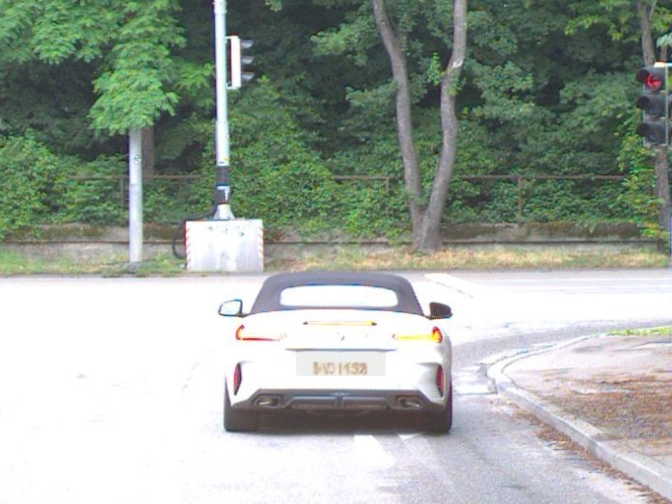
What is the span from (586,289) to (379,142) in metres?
13.7

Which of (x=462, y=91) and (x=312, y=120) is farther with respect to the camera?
(x=462, y=91)

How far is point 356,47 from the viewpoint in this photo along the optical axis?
6143 cm

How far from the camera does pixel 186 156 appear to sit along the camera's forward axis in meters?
64.0

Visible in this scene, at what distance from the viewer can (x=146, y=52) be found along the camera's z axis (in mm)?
62597

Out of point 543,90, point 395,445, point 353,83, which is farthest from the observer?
point 353,83

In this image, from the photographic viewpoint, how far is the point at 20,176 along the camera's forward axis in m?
61.2

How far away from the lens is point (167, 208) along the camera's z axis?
61.4m

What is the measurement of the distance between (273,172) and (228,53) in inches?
144

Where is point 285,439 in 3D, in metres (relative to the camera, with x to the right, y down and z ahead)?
(-0.40, 1.47, 25.93)

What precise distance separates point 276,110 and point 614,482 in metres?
42.1

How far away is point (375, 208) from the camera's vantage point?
207 ft

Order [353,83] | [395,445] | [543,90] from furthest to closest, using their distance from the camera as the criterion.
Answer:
1. [353,83]
2. [543,90]
3. [395,445]

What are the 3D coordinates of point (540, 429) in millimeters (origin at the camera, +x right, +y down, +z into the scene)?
(1690, 1460, 27316)

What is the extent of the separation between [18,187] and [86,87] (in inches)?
177

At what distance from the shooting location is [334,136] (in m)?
64.3

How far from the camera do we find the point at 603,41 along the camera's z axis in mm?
63481

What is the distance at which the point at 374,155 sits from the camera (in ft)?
210

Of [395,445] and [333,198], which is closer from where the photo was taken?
[395,445]

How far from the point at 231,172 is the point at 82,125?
10.5 ft

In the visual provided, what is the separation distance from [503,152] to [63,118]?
8570 millimetres

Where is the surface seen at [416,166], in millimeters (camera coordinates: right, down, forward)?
(1533, -1618, 62959)

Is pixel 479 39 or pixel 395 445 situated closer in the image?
pixel 395 445
